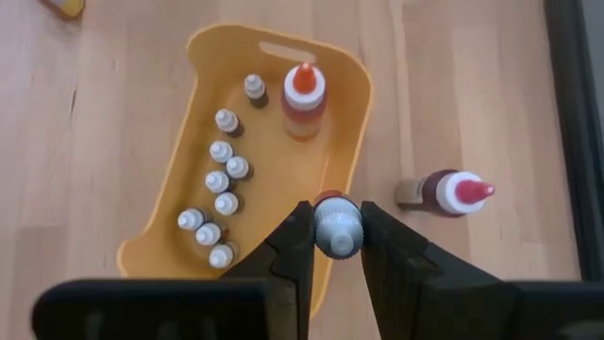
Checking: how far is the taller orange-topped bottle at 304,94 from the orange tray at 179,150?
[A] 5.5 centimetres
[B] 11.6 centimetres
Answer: [B]
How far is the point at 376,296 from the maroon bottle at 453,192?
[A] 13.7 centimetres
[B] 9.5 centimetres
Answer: [A]
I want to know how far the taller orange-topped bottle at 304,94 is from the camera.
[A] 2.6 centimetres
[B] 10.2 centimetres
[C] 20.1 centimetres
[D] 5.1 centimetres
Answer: [C]
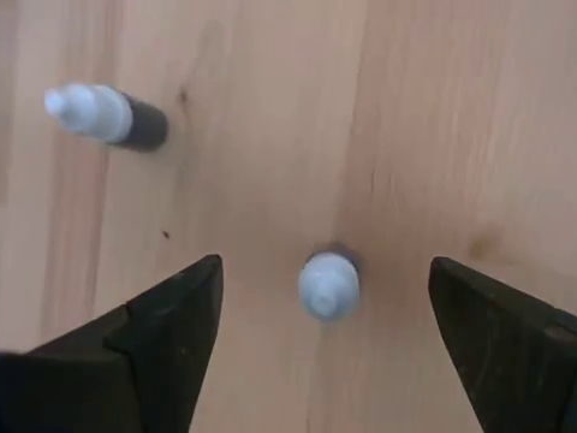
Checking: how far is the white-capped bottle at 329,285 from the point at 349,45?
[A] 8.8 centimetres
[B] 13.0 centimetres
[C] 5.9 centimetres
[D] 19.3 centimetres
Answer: [A]
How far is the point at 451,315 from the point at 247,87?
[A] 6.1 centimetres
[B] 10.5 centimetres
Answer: [B]
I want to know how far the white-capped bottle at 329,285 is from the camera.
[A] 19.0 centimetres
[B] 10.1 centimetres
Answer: [B]
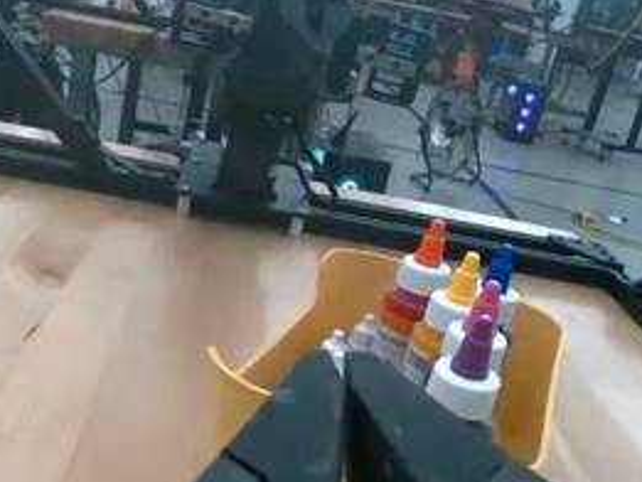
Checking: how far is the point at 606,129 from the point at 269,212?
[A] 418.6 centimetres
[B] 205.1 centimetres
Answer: [A]
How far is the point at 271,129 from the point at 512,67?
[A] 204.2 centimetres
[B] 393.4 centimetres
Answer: [B]
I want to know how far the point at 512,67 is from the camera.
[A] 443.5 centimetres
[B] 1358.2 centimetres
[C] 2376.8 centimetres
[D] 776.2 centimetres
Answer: [A]
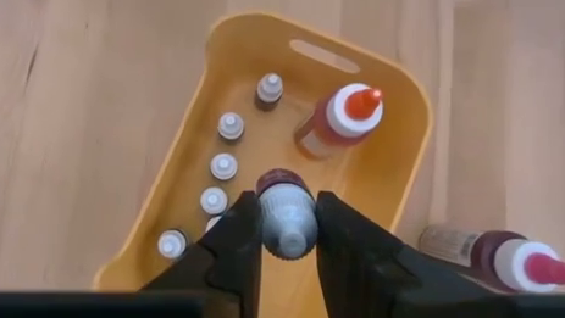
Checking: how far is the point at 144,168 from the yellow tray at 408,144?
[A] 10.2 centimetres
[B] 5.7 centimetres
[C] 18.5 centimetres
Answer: [C]
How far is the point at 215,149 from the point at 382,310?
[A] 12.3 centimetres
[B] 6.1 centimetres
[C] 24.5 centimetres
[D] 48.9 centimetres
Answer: [C]
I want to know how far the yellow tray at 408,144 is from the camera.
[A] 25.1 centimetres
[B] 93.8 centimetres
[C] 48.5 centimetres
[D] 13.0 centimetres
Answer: [A]
